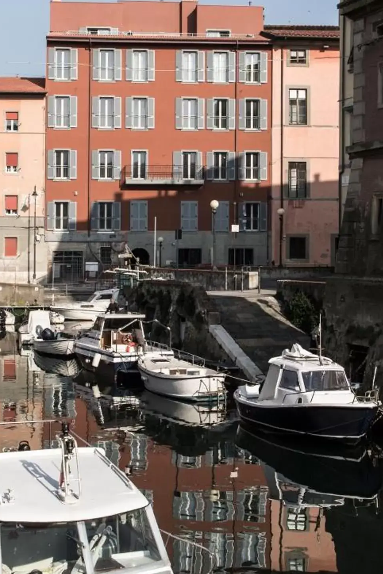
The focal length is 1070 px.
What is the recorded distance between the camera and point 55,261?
65.1 meters

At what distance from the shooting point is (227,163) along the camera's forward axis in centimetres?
6530

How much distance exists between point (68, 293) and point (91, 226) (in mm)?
5525

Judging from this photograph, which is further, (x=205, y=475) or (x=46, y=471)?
(x=205, y=475)

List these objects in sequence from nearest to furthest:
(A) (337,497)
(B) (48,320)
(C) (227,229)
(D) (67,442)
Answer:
(D) (67,442), (A) (337,497), (B) (48,320), (C) (227,229)

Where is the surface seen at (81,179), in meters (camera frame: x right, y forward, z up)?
(-6.63, 64.89, 6.52)

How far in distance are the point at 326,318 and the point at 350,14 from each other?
9.05 m

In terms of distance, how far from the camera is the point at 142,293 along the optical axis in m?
51.2

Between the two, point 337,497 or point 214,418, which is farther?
point 214,418

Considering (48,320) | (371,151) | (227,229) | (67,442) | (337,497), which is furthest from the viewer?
(227,229)

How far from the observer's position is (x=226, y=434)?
100 ft

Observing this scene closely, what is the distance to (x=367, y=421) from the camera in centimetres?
2613

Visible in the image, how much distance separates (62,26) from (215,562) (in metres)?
52.7

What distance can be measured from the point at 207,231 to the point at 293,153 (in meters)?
7.12

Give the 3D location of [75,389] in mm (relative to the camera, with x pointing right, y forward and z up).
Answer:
(-4174, 39257, -3643)

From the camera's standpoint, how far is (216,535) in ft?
64.9

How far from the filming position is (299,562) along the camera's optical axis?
60.3 ft

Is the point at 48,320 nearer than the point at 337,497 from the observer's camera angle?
No

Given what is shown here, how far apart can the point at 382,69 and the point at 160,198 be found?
35.8 metres

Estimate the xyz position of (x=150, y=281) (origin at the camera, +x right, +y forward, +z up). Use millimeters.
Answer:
(-1903, 50367, 268)

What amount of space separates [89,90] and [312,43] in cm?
1394

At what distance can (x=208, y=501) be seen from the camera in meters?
22.4

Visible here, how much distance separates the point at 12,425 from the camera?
29616mm
